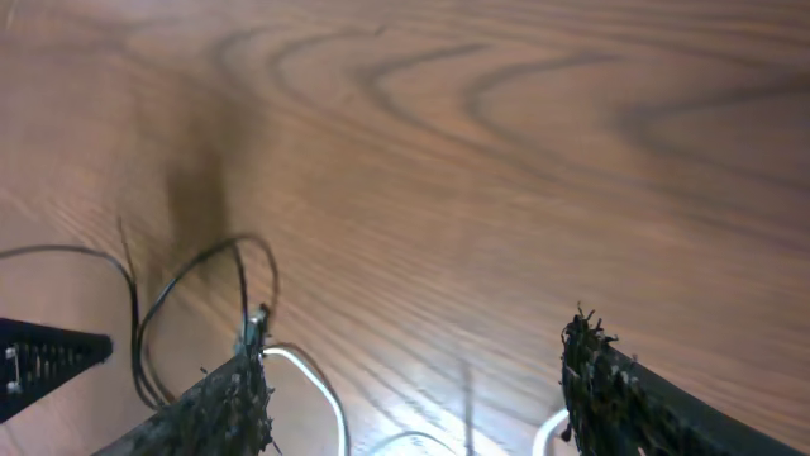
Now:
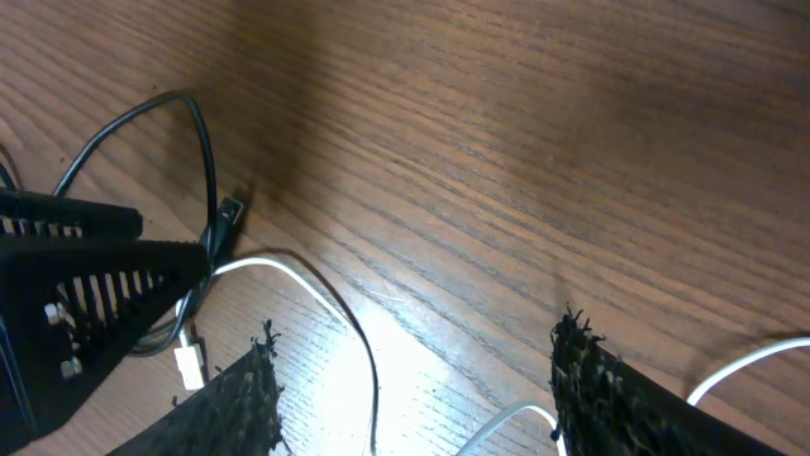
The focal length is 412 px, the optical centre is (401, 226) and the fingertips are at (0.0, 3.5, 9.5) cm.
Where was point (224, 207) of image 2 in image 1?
[253, 314]
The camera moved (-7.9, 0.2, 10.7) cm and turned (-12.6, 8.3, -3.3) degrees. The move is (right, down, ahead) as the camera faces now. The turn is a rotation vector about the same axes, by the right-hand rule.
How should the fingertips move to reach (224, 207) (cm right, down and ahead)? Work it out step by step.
Same point in image 1: (253, 314)
Lens distortion: small
Without the rotation = (253, 314) rotated by (12.6, -8.3, 3.3) degrees = (183, 214)
Disparity in x = 183 − 224 = -41 px
Pixels from centre = 183 − 401 = -218 px
Depth = (focal length × move right − pixels from centre × move ahead) ÷ disparity = (412 × (-7.9) − (-218) × 10.7) ÷ (-41) = (-3254.8 − (-2332.6)) ÷ (-41) = -922.2 ÷ (-41) = 22.5 cm
Right of the camera = (x − centre x) × depth ÷ focal length = (224 − 401) × 22.5 ÷ 412 = -9.7 cm
Down from the camera = (y − centre y) × depth ÷ focal length = (207 − 226) × 22.5 ÷ 412 = -1.0 cm
From the fingertips = (right, down, depth) − fingertips = (-9.7, -1.0, 22.5) − (0.0, 3.5, 9.5) = (-9.7, -4.5, 13.0) cm
Is that point where the fingertips would close? no
